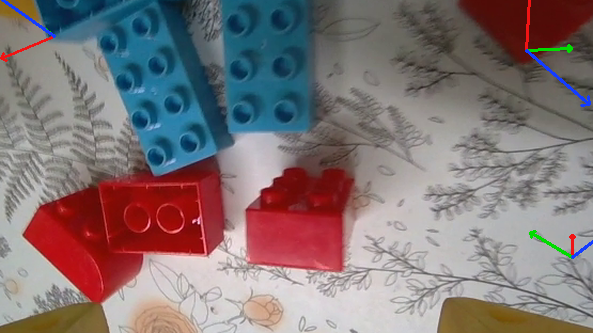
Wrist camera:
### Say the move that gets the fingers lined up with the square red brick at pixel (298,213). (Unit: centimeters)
0.9 centimetres right / 0.2 centimetres up

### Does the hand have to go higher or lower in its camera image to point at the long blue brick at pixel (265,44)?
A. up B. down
A

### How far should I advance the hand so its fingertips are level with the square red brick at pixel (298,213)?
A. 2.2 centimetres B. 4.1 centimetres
B

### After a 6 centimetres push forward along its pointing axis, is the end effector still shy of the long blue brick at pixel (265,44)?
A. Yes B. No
A

